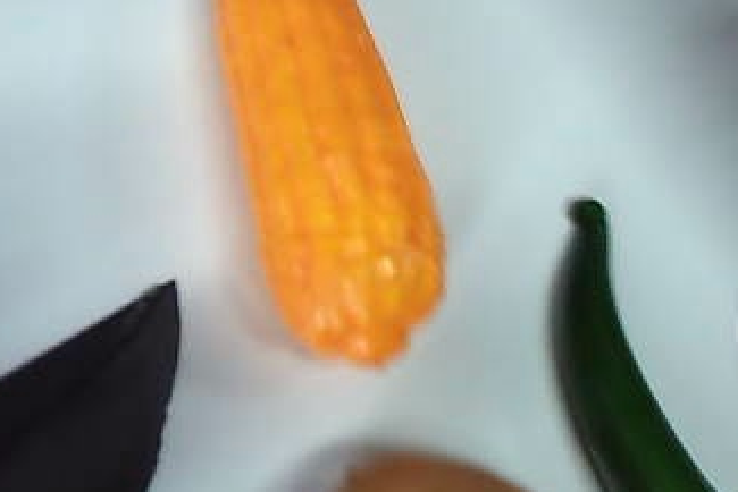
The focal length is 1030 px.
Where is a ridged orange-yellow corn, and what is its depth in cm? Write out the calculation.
Pixel: (348, 232)
Opposite edges: (243, 152), (400, 116)
Size in pixels = √((400 − 243)² + (152 − 116)²) = 161 px
Physical size ≈ 4.3 cm
Distance from the camera = focal length × physical size / size in pixels = 1030 × 4.3 / 161 = 27.5 cm
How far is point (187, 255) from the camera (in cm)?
29.7
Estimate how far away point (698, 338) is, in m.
0.337
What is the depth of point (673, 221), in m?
0.352
